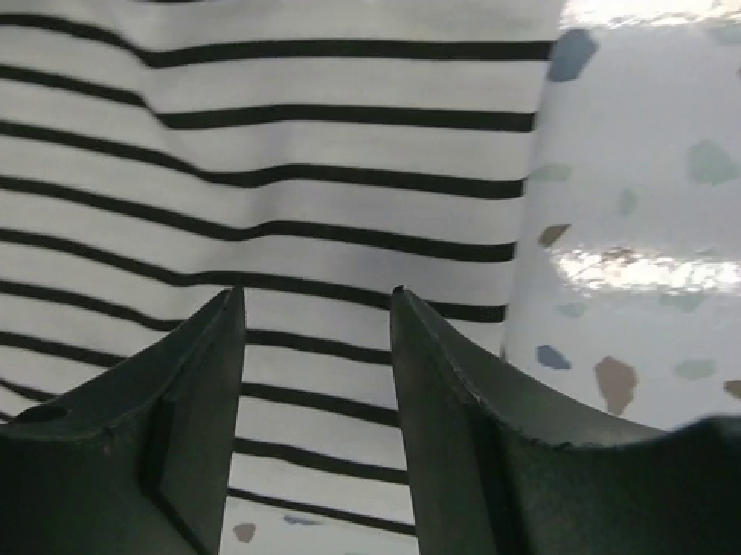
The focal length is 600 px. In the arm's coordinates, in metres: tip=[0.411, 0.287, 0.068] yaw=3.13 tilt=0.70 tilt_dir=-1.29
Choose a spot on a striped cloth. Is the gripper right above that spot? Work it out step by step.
Striped cloth: at (168, 115)
Spot straight below the gripper: (355, 254)
Gap right in the image ≈ -0.062 m
Gap up in the image ≈ 0.045 m
Image right, in the arm's axes = (cos(yaw), sin(yaw)) = (cos(3.13), sin(3.13)) = (-1.000, 0.012)
Image up, in the arm's axes = (-sin(yaw), cos(yaw)) = (-0.012, -1.000)
Move = gap right · image right + gap up · image up = -0.062 · (-1.000, 0.012) + 0.045 · (-0.012, -1.000) = (0.061, -0.046) m
Goal = tip + move = (0.411, 0.287) + (0.061, -0.046) = (0.472, 0.241) m
Length of the move = √(0.061² + (-0.046)²) = 0.076 m
Lined up (within 0.02 m)? 0.076 ≥ 0.02, so no
